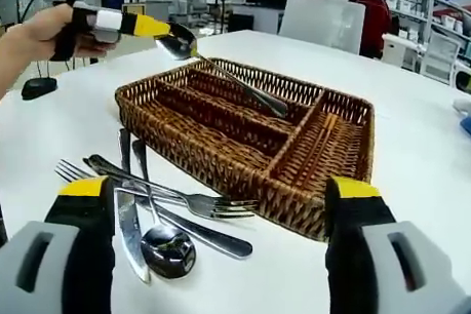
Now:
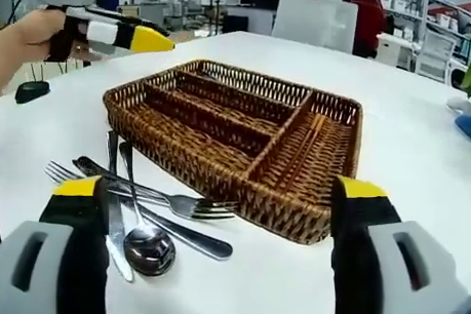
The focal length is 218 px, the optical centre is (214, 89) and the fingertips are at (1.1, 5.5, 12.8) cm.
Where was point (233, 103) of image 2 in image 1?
[246, 101]
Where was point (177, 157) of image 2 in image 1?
[194, 156]
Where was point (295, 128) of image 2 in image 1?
[308, 127]
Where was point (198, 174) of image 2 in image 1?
[216, 173]
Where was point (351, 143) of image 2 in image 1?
[363, 142]
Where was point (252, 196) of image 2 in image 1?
[273, 194]
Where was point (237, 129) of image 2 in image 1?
[253, 128]
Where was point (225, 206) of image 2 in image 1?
[243, 205]
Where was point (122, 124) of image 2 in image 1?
[135, 122]
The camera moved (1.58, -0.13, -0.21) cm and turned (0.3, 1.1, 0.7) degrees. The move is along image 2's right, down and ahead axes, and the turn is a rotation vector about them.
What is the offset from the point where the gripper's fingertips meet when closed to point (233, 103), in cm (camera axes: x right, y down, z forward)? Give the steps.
Same point in image 1: (246, 101)
Lens distortion: small
Corrected for the turn = (246, 101) rotated by (-0.3, -1.1, -0.7) degrees = (242, 102)
Disparity in x = 242 - 233 = 9 px, too small to triangulate
Depth ~ 36.5 cm
Right of the camera = (x - centre x) * depth / focal length = (233 - 214) * 36.5 / 218 = 3.2 cm
Down from the camera = (y - centre y) * depth / focal length = (103 - 89) * 36.5 / 218 = 2.3 cm
Offset = (right, down, depth) - fingertips = (3.2, 2.3, 36.5) - (1.1, 5.5, 12.8) = (2.1, -3.2, 23.7) cm
Between the fingers? no
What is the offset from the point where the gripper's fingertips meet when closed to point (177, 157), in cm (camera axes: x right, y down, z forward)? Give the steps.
Same point in image 1: (194, 156)
Lens distortion: too large to triangulate
Depth ~ 22.0 cm
Right of the camera ~ -4.0 cm
Down from the camera ~ 7.3 cm
Offset = (right, down, depth) - fingertips = (-4.0, 7.3, 22.0) - (1.1, 5.5, 12.8) = (-5.1, 1.8, 9.2) cm
Between the fingers? no
